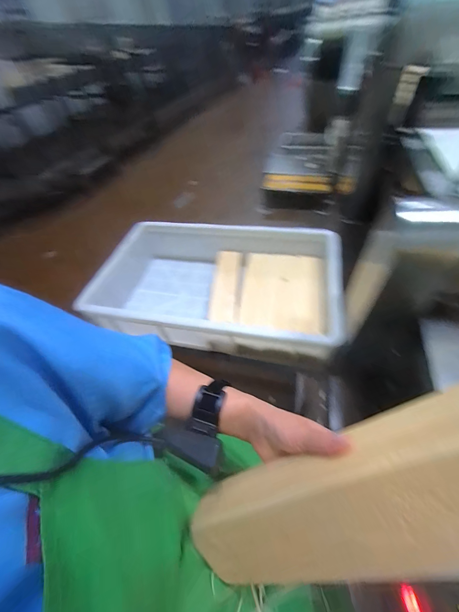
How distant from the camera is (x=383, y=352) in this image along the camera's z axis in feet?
1.659

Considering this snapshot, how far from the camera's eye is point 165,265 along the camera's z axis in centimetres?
93.3

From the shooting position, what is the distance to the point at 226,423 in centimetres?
29.3

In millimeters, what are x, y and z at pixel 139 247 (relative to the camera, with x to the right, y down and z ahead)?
(-330, -215, 900)

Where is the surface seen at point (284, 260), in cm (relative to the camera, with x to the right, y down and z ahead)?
(17.7, -14.6, 78.6)

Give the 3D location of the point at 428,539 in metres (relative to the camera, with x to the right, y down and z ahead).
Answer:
(0.128, 0.150, 0.159)

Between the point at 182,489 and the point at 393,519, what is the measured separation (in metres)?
0.244

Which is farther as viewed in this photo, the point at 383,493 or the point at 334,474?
the point at 334,474

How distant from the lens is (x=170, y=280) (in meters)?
0.895

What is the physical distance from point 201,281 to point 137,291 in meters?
0.227

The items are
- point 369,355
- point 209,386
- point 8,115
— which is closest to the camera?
point 209,386

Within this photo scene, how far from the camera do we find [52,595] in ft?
0.417

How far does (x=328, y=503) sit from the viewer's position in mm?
185

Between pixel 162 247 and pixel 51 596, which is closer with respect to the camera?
pixel 51 596

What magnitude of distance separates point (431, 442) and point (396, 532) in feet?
0.232

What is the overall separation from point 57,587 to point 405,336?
558 millimetres

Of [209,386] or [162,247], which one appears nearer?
[209,386]

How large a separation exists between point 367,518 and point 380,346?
39.8 cm

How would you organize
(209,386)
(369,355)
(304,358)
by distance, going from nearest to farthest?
(209,386), (369,355), (304,358)

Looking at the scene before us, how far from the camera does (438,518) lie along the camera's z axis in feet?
0.505

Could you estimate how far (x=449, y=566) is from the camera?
0.156 metres

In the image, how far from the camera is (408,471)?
6.12 inches

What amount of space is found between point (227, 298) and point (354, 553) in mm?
641
